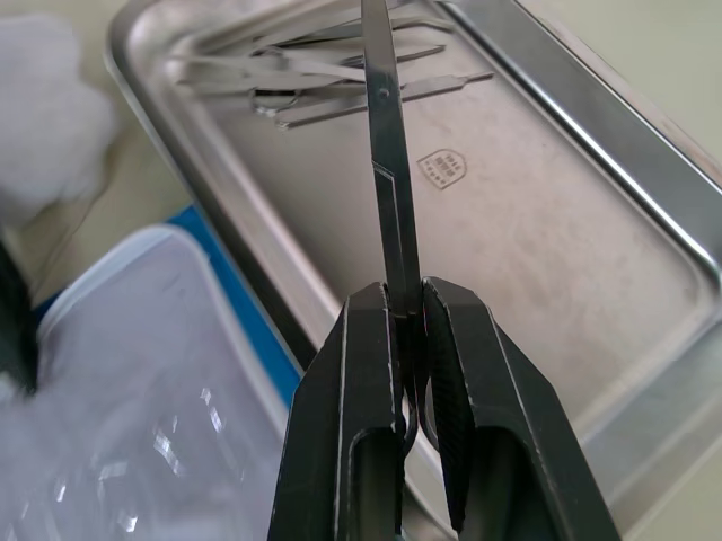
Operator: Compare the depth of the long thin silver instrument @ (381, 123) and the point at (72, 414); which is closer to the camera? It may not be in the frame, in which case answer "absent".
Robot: long thin silver instrument @ (381, 123)
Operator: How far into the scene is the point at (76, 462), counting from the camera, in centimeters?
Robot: 16.4
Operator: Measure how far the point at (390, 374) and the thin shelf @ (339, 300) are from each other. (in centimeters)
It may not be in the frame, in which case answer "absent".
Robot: absent
